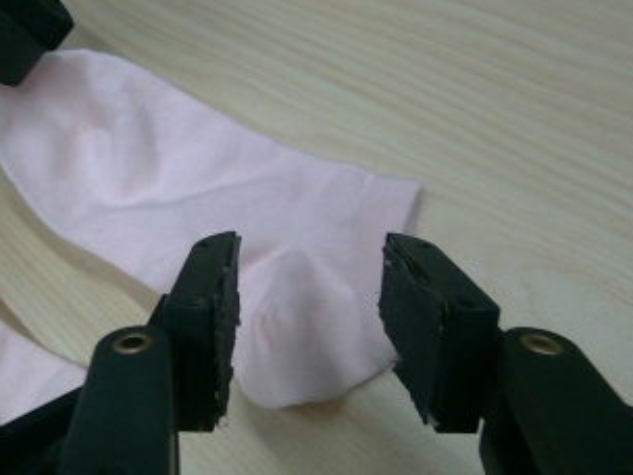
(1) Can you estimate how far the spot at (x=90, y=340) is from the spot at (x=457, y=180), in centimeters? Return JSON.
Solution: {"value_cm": 14.6}
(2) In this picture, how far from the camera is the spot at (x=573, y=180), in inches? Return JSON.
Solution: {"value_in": 6.9}
